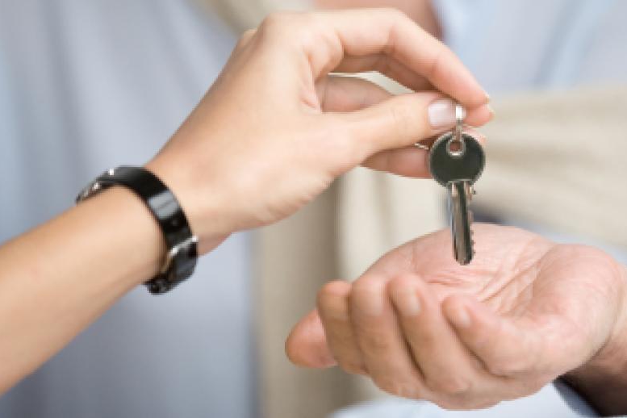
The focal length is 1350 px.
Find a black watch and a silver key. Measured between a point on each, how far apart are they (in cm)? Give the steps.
Black watch: at (165, 218), depth ~ 49.9 cm
Silver key: at (458, 181), depth ~ 54.7 cm
Gap in the image plane ~ 11.1 cm
Depth gap = 54.7 - 49.9 = 4.8 cm
Straight-line distance = sqrt(gap in the image plane**2 + depth gap**2) = sqrt(11.1**2 + 4.8**2) = 12.1 cm
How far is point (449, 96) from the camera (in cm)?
54.6
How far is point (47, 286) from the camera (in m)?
0.482
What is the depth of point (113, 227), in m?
0.494
